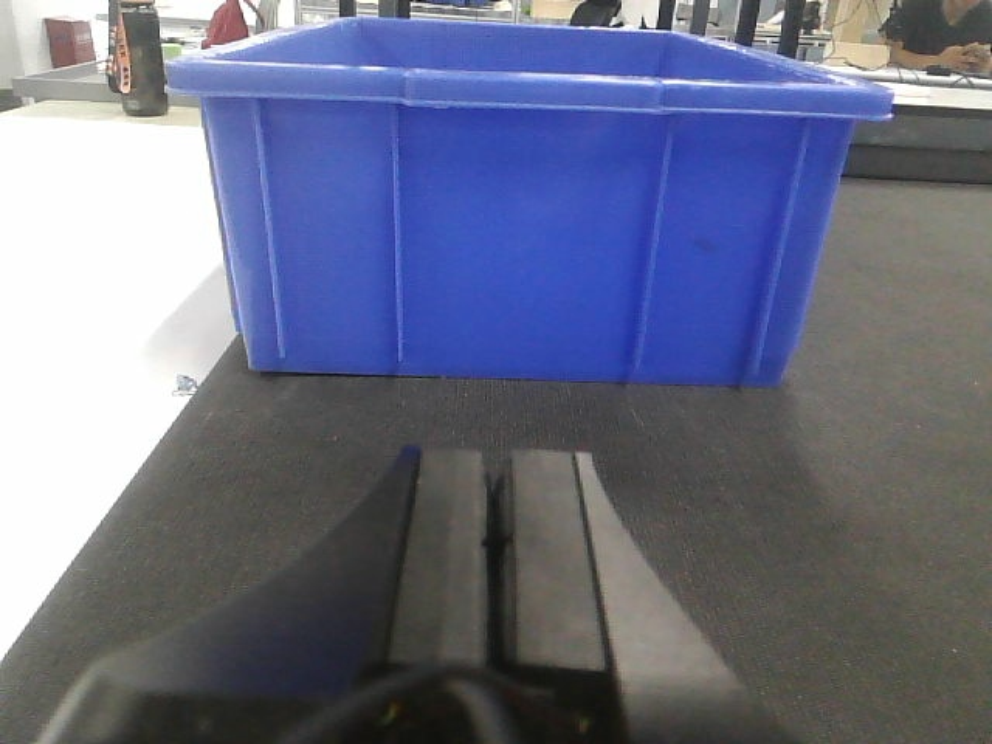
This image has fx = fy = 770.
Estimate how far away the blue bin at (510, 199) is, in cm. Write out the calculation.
Actual size: about 32.4 cm
Edge pixels: (212, 191), (832, 209)
Size in the image = sqrt((832 - 212)^2 + (209 - 191)^2) = 620 px
Distance = focal length * actual size / size in the image = 770 * 32.4 / 620 = 40.2 cm
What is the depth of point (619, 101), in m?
0.366
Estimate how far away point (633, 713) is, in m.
0.064
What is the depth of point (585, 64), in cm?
77.8
